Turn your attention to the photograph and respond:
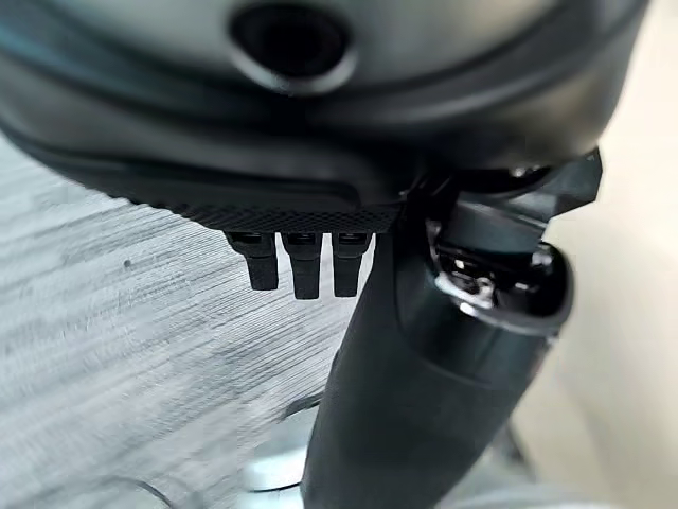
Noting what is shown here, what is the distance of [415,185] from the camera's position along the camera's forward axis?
0.208 feet

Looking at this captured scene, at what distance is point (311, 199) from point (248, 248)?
0.068 metres

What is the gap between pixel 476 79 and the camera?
46 millimetres

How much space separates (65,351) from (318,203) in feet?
2.244

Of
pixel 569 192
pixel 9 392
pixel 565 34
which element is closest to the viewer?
pixel 565 34

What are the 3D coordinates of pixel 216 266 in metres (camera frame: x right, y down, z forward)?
(-0.259, 0.000, 0.604)

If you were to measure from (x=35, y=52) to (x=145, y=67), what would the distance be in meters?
0.013

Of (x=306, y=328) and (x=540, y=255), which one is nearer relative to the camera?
(x=540, y=255)

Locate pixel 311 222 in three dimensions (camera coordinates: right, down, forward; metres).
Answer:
(-0.011, -0.011, 0.081)

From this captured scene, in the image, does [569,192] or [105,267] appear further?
[105,267]

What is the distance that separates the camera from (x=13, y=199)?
0.548m

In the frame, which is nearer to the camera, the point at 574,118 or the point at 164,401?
the point at 574,118

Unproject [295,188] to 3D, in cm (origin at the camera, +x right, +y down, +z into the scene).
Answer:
(-1.2, -1.5, 6.3)

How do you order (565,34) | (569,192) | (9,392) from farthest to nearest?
(9,392) → (569,192) → (565,34)

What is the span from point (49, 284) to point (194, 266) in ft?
0.755

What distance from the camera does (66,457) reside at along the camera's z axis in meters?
0.513

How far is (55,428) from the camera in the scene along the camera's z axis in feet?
1.691

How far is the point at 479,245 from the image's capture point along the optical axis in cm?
6.3

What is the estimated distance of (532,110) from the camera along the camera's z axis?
0.160 ft

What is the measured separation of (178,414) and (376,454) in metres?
0.604

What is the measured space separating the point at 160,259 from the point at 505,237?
648mm

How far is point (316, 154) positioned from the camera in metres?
0.057

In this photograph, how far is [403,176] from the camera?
0.062 meters
